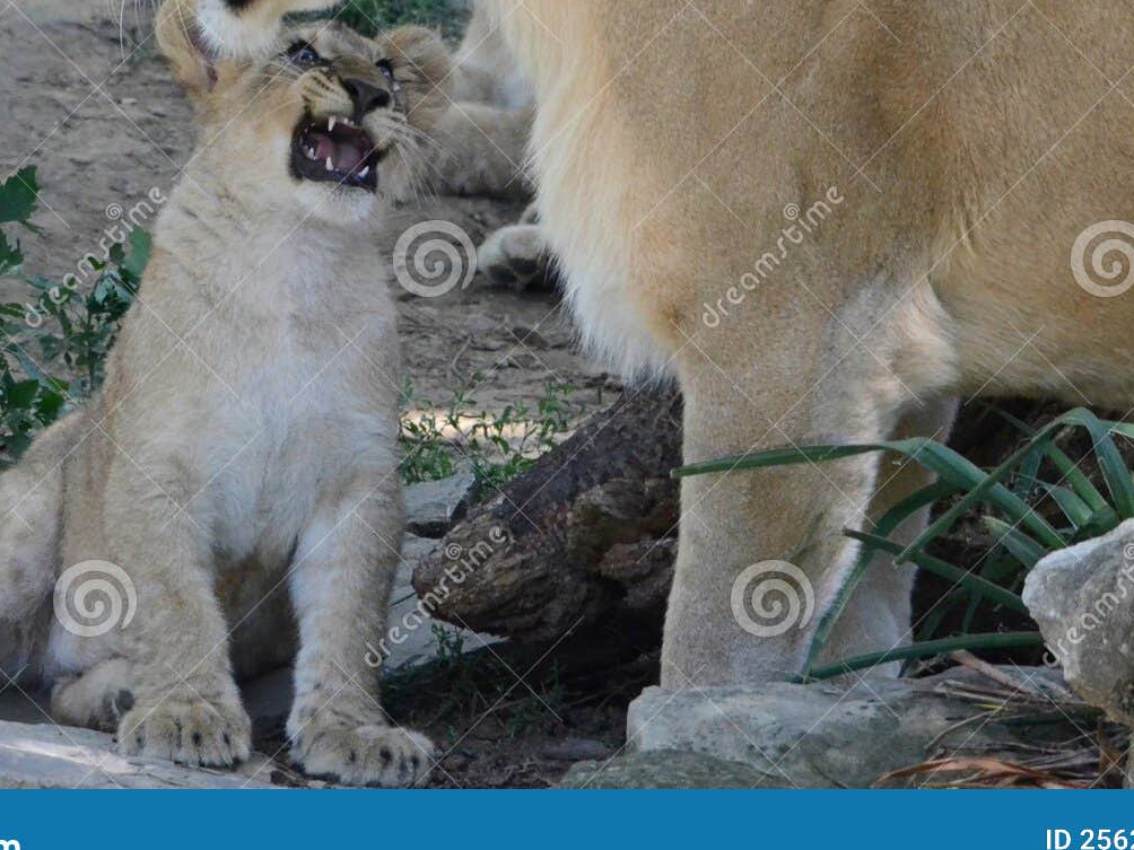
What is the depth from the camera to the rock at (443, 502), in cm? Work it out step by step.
Edge pixels: (403, 488), (472, 488)
True size across the line of sight ≈ 15.8 cm
Size in pixels = 472 - 403 = 69 px
Focal length ≈ 4830 px
Depth = focal length · true size / size in pixels = 4830 · 15.8 / 69 = 1106.0 cm
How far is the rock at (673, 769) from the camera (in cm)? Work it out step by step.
Edge pixels: (558, 782), (789, 782)
True size across the line of sight ≈ 34.2 cm
Size in pixels = 789 - 558 = 231 px
Depth = focal length · true size / size in pixels = 4830 · 34.2 / 231 = 715.1 cm
